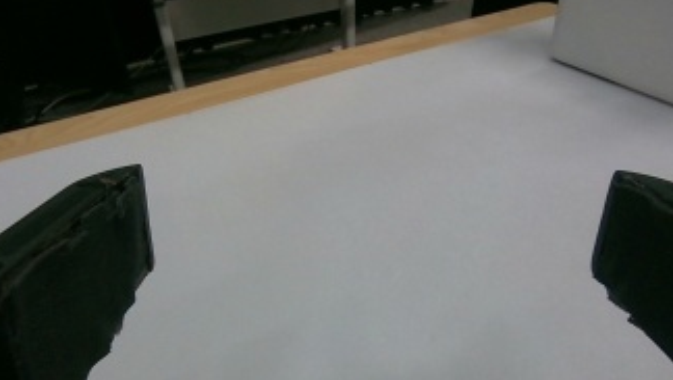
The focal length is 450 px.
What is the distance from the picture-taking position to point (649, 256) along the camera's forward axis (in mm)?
77

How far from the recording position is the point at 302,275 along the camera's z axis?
25.8cm

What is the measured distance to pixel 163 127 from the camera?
0.39 meters

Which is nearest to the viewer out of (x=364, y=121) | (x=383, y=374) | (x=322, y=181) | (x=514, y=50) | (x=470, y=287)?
(x=383, y=374)

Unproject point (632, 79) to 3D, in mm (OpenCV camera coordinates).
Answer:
(272, -101, 411)

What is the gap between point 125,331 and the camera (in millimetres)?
232

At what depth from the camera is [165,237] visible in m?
0.28

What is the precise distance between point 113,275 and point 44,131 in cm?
43.0

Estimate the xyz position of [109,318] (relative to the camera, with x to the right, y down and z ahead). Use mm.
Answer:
(-39, 22, 77)

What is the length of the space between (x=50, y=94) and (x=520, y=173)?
6.602 feet

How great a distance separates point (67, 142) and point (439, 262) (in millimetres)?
347

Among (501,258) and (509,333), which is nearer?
(509,333)

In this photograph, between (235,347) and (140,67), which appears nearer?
(235,347)

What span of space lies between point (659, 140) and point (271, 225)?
31.0cm

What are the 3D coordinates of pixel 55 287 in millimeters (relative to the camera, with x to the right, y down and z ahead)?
(-39, 14, 63)

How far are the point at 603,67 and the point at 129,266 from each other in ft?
1.56

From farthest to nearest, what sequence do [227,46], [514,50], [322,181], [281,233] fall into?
[227,46] > [514,50] > [322,181] > [281,233]

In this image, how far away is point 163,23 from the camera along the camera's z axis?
60.98 inches

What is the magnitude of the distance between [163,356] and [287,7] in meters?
1.77

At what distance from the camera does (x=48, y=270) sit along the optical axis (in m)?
0.06

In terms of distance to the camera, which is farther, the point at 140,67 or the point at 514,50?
the point at 140,67

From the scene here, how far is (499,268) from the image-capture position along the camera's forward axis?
0.848 ft

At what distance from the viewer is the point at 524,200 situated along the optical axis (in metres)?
0.30
